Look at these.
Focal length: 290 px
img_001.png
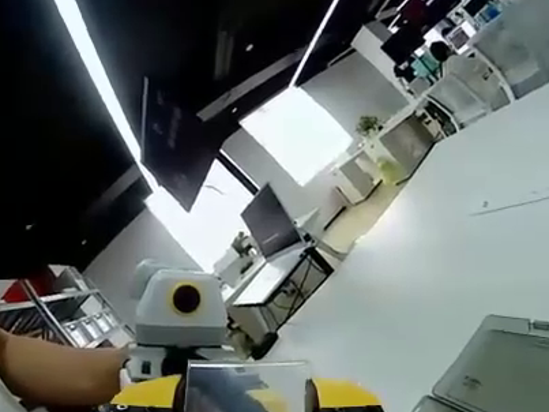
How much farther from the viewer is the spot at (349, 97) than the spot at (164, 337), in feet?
16.4 feet
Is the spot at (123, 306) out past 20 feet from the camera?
no
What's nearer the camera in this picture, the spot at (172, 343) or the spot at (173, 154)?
the spot at (172, 343)
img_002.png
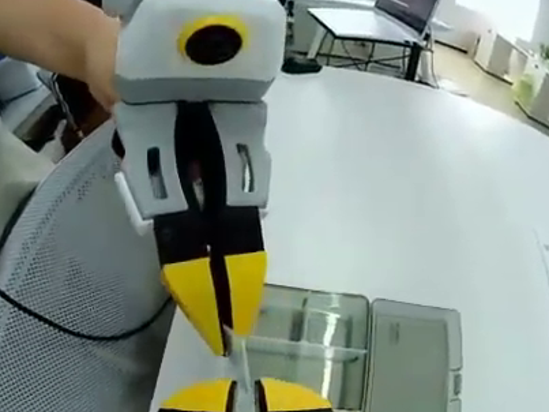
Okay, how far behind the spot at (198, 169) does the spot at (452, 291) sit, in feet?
0.5 feet
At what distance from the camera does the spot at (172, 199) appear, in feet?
0.4 feet
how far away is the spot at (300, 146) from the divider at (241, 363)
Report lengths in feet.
1.3 feet
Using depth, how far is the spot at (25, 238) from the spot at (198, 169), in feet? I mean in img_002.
0.6 feet
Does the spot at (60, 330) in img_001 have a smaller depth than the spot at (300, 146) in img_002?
no
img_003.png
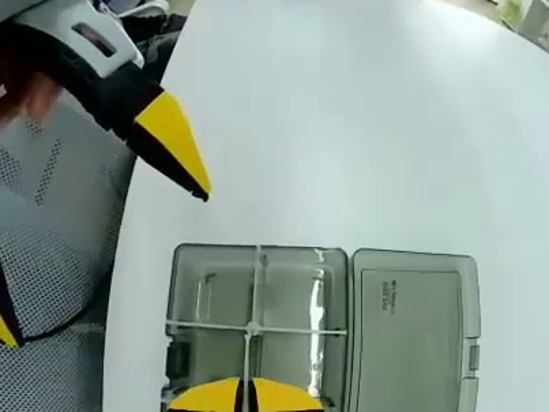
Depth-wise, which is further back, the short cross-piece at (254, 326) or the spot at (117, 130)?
the short cross-piece at (254, 326)
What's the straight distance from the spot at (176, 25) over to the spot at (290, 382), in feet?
3.3 feet
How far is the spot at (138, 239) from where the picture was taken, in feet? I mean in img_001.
13.8 feet
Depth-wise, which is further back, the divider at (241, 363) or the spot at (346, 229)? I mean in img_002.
the spot at (346, 229)
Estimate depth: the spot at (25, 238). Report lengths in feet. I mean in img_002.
0.6 feet
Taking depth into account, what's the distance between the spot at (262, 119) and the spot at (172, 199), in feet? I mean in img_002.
0.2 feet
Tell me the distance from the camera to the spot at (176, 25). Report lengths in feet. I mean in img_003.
2.6 feet
